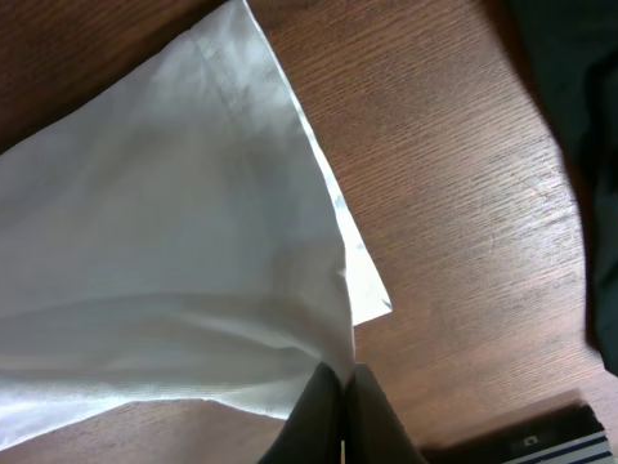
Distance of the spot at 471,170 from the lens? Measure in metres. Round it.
Looks like 0.21 metres.
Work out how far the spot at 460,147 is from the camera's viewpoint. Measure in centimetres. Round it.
It's 20 centimetres away.
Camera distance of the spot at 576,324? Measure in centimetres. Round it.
25 centimetres.
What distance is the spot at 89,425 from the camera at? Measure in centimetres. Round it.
Its depth is about 31 centimetres.
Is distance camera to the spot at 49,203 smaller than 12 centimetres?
no
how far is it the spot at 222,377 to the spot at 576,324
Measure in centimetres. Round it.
Approximately 22 centimetres.
